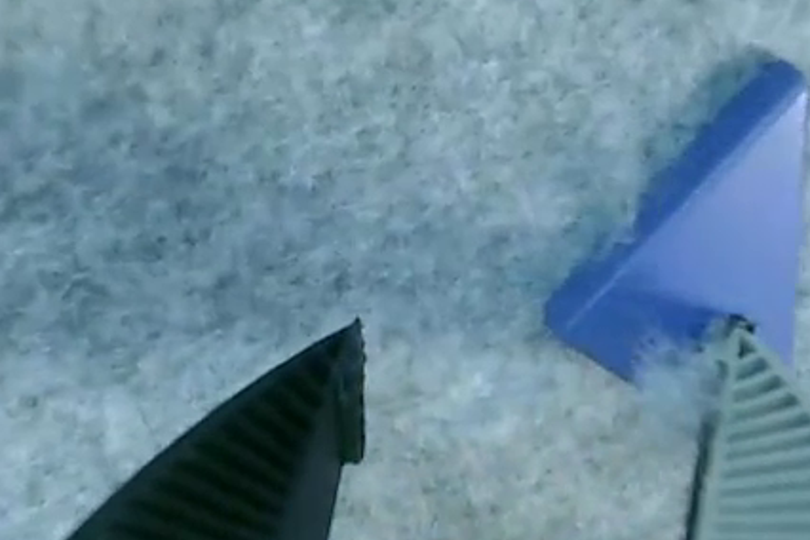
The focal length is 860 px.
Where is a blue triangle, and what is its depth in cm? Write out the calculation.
Location: (710, 232)
Endpoints: (652, 180), (794, 306)
Span in the image = sqrt((794 - 652)^2 + (306 - 180)^2) = 190 px
Physical span: about 2.8 cm
Depth = focal length * physical span / span in the image = 860 * 2.8 / 190 = 12.7 cm
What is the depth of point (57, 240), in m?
0.121
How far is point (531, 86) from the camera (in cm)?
11.1
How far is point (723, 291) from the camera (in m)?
0.119
